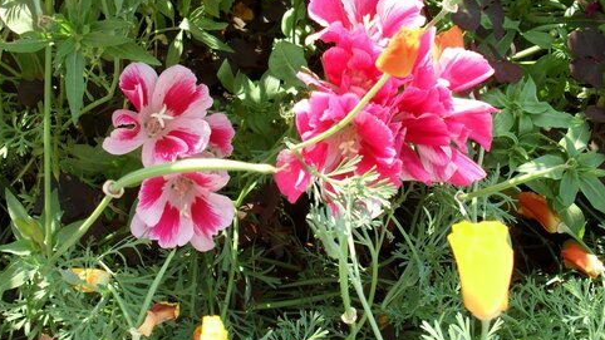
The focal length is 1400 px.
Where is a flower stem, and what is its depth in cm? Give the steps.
Location: (510, 183)
Opposite edges: (456, 198), (567, 164)
Span in the image = sqrt((567 - 456)^2 + (198 - 164)^2) = 116 px
Real span ≈ 5.1 cm
Distance from the camera = focal length * real span / span in the image = 1400 * 5.1 / 116 = 61.6 cm
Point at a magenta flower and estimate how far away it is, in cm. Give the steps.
Location: (342, 143)
Opposite edges: (278, 158), (399, 126)
Span in the image = sqrt((399 - 278)^2 + (158 - 126)^2) = 125 px
Real span ≈ 5.1 cm
Distance from the camera = focal length * real span / span in the image = 1400 * 5.1 / 125 = 57.1 cm
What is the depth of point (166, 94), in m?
0.609
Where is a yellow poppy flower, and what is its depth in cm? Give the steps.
Location: (483, 266)
Opposite edges: (478, 222), (490, 319)
Span in the image = sqrt((490 - 478)^2 + (319 - 222)^2) = 98 px
Real span ≈ 3.5 cm
Distance from the camera = focal length * real span / span in the image = 1400 * 3.5 / 98 = 50.0 cm
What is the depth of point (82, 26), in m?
0.574
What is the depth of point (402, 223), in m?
0.709
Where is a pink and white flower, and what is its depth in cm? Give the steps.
Location: (365, 9)
Opposite edges: (309, 14), (423, 3)
Span in the image = sqrt((423 - 309)^2 + (14 - 3)^2) = 115 px
Real span ≈ 4.8 cm
Distance from the camera = focal length * real span / span in the image = 1400 * 4.8 / 115 = 58.4 cm
